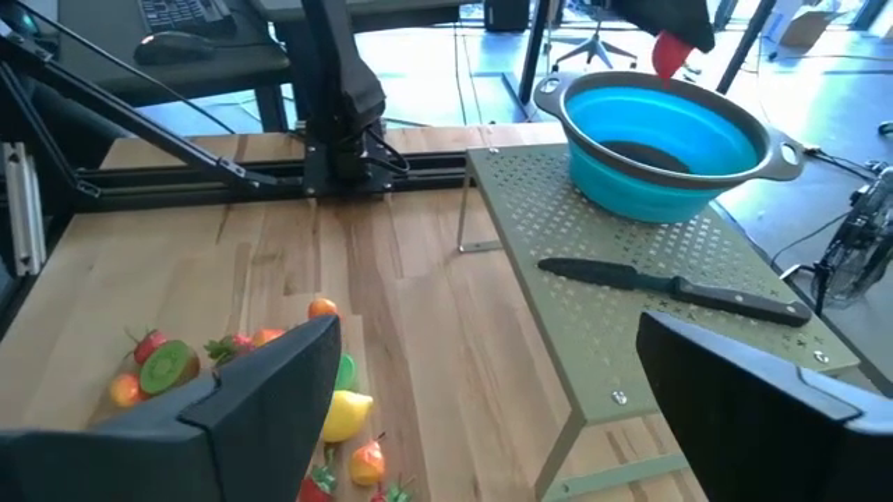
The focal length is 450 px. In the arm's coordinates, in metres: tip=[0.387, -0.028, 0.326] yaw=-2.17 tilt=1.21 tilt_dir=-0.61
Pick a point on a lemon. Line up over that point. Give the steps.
Lemon: at (352, 405)
Where the gripper would land: below the picture
Offset right in the picture ≈ -0.092 m
Offset up in the picture ≈ 0.140 m
Picture right, in the arm's axes = (cos(yaw), sin(yaw)) = (cos(-2.17), sin(-2.17)) = (-0.564, -0.826)
Picture up, in the arm's axes = (-sin(yaw), cos(yaw)) = (0.826, -0.564)
Move = offset right × picture right + offset up × picture up = -0.092 × (-0.564, -0.826) + 0.140 × (0.826, -0.564) = (0.168, -0.003) m
New position = tip + move = (0.387, -0.028) + (0.168, -0.003) = (0.555, -0.031) m
Distance to move = √(0.168² + (-0.003)²) = 0.168 m
Lined up already (within 0.02 m)? 0.168 ≥ 0.02, so no
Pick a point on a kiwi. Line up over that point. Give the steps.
Kiwi: at (172, 367)
Where the gripper would land: below the picture
Offset right in the picture ≈ -0.264 m
Offset up in the picture ≈ 0.167 m
Picture right, in the arm's axes = (cos(yaw), sin(yaw)) = (cos(-2.17), sin(-2.17)) = (-0.564, -0.826)
Picture up, in the arm's axes = (-sin(yaw), cos(yaw)) = (0.826, -0.564)
Move = offset right × picture right + offset up × picture up = -0.264 × (-0.564, -0.826) + 0.167 × (0.826, -0.564) = (0.287, 0.124) m
New position = tip + move = (0.387, -0.028) + (0.287, 0.124) = (0.674, 0.096) m
Distance to move = √(0.287² + 0.124²) = 0.313 m
Lined up already (within 0.02 m)? 0.313 ≥ 0.02, so no
